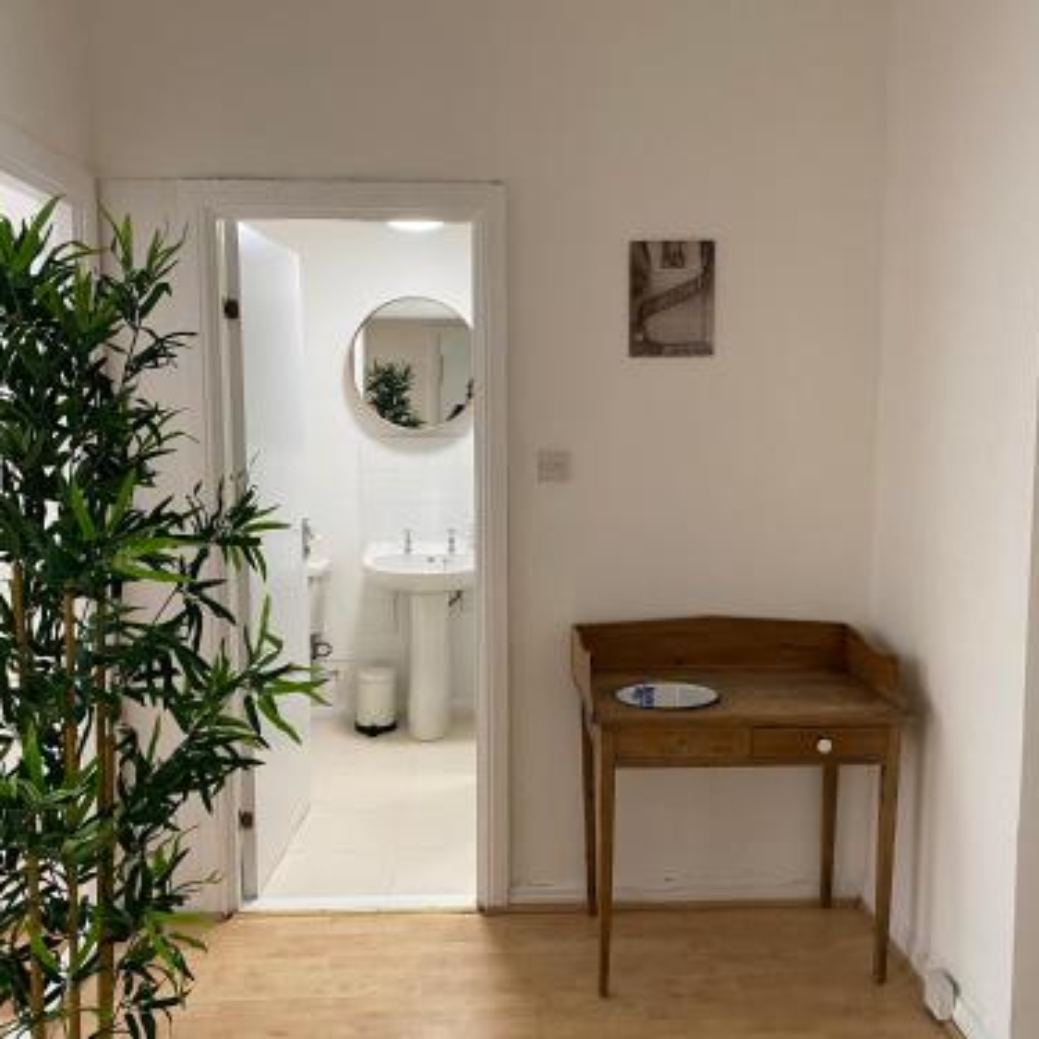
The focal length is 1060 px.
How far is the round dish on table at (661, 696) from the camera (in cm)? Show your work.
Edge pixels: (615, 696), (719, 696)
Actual size ≈ 27.4 cm
Size in the image = 719 - 615 = 104 px
Distance from the camera = focal length * actual size / size in the image = 1060 * 27.4 / 104 = 279.3 cm
